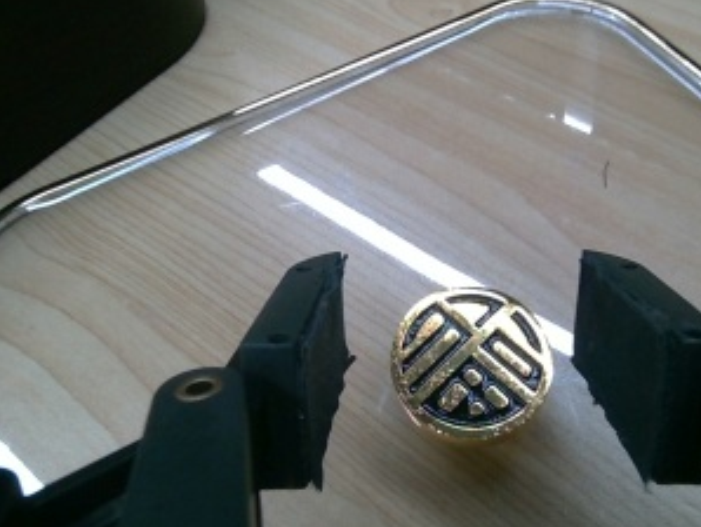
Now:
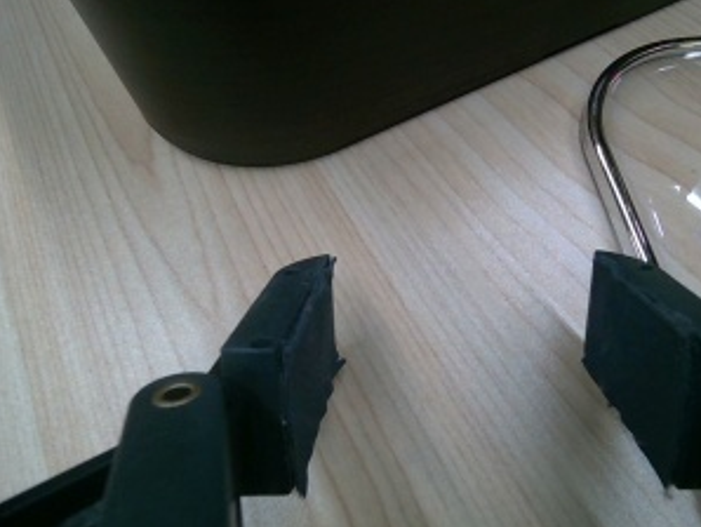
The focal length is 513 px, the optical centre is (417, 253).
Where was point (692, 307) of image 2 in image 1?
on the gripper
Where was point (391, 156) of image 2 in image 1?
out of view
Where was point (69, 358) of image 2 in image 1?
out of view
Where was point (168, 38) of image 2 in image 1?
out of view
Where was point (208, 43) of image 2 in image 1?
out of view
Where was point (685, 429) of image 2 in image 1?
on the gripper
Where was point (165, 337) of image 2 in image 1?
out of view
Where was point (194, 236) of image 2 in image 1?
out of view
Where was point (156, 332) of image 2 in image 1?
out of view
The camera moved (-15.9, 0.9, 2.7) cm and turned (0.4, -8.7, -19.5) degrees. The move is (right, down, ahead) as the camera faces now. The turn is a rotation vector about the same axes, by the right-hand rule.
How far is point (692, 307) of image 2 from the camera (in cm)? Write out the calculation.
In image 1: it moves with the camera, so can't triangulate
Estimated depth ≈ 7.0 cm
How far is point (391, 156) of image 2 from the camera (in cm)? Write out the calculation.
In image 1: out of view, so can't triangulate
Estimated depth ≈ 13.7 cm
